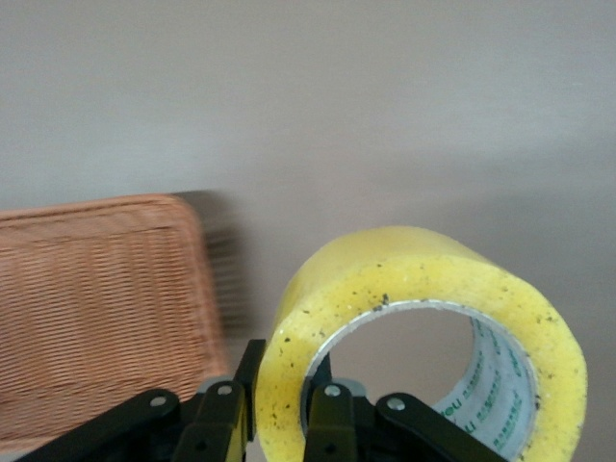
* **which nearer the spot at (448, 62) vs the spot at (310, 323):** spot at (310, 323)
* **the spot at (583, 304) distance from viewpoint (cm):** 40.3
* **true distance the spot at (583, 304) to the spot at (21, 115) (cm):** 62.8
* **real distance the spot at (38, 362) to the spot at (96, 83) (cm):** 31.8
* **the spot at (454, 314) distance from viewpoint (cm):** 40.7
